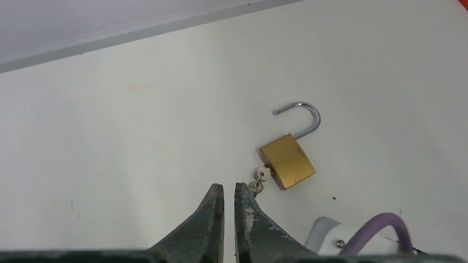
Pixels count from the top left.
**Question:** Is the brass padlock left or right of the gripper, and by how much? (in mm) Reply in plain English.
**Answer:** Measured left/right from the fingertips, the brass padlock sits 69 mm to the right.

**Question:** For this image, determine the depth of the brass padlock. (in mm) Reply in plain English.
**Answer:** The camera is separated from the brass padlock by 455 mm.

